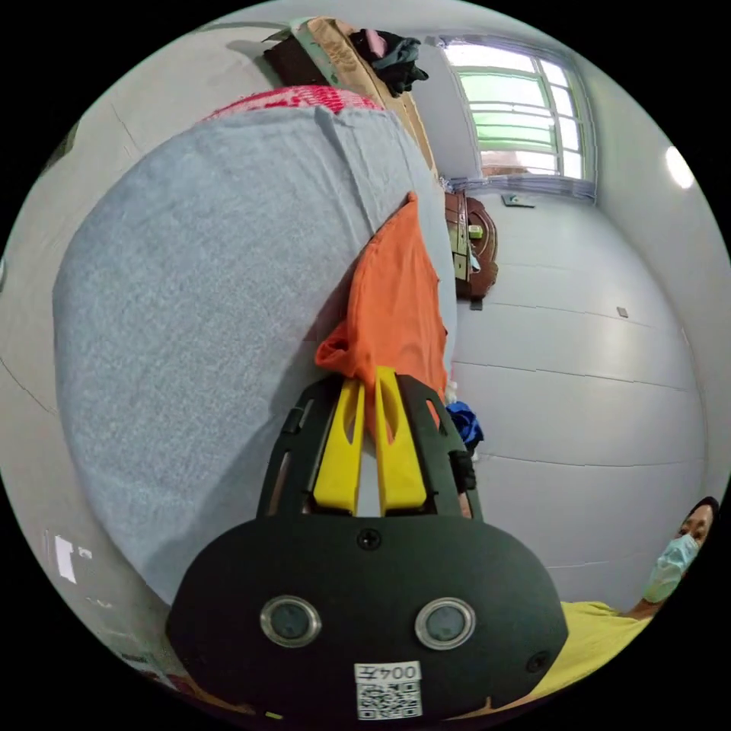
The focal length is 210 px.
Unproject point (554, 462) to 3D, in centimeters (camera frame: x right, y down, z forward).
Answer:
(125.3, 60.7, 105.4)

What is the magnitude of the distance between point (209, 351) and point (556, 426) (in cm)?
180.7

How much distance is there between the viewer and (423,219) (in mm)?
519

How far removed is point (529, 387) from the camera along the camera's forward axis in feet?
4.48

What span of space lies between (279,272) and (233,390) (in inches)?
3.62

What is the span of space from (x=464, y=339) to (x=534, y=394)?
755 mm

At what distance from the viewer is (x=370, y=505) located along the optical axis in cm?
34.7

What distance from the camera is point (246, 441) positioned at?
0.13 metres

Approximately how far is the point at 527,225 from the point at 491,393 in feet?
8.93

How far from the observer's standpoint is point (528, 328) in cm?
157.1

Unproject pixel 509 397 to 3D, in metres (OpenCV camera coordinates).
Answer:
(1.043, 0.186, 1.401)

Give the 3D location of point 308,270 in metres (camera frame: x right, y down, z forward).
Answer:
(-0.054, -0.089, 0.170)

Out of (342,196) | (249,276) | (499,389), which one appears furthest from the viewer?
(499,389)

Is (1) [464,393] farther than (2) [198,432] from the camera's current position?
Yes

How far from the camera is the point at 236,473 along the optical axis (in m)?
0.12

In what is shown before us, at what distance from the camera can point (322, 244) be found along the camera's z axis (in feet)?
0.59

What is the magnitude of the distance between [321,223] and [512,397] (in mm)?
1680

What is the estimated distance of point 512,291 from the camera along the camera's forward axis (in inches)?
71.12

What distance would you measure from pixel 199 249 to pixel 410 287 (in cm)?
35.5

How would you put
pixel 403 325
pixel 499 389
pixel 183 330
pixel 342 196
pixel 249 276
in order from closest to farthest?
pixel 183 330 < pixel 249 276 < pixel 342 196 < pixel 403 325 < pixel 499 389

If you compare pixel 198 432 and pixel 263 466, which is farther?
pixel 263 466

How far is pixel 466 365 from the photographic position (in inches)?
65.79
